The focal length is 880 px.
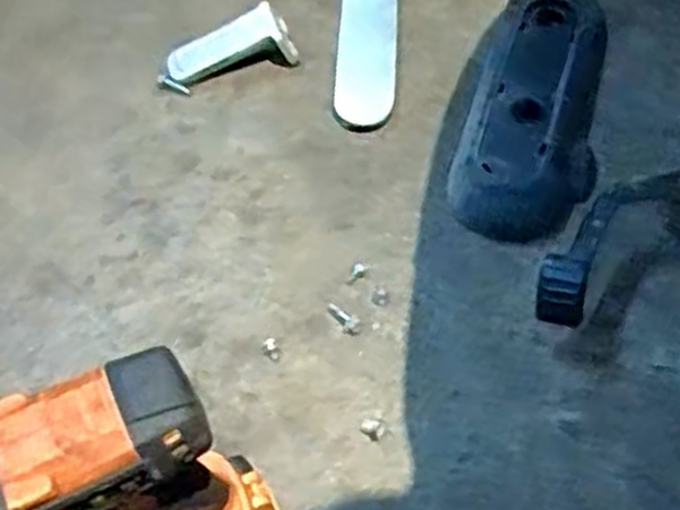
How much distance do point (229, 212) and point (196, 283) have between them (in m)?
0.07

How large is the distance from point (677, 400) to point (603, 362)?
61 millimetres

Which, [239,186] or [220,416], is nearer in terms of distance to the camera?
[220,416]

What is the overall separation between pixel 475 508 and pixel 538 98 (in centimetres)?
36.5

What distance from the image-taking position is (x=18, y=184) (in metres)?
0.80

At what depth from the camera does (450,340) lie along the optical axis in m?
0.68

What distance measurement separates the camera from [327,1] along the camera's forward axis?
882mm

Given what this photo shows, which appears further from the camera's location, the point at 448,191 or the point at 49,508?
the point at 448,191

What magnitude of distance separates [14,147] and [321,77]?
27.7 centimetres

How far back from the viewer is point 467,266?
2.326 ft

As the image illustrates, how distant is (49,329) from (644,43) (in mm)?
589

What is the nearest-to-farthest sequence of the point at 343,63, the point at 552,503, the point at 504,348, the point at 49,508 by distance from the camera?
1. the point at 49,508
2. the point at 552,503
3. the point at 504,348
4. the point at 343,63

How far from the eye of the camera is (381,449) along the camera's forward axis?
2.056ft

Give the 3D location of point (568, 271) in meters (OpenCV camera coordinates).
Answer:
(0.168, 0.012, 0.634)

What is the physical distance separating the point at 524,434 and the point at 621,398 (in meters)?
0.08

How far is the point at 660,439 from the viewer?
2.021 ft

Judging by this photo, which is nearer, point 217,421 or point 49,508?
point 49,508

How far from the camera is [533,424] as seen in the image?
2.074ft

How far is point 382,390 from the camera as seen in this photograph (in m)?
0.66

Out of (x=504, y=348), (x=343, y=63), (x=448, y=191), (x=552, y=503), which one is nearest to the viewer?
(x=552, y=503)

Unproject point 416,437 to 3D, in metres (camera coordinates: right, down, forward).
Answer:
(0.055, 0.131, 0.632)

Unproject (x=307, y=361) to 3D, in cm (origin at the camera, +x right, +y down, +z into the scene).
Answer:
(-2.4, 8.0, 67.2)

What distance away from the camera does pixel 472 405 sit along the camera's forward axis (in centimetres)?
64.4
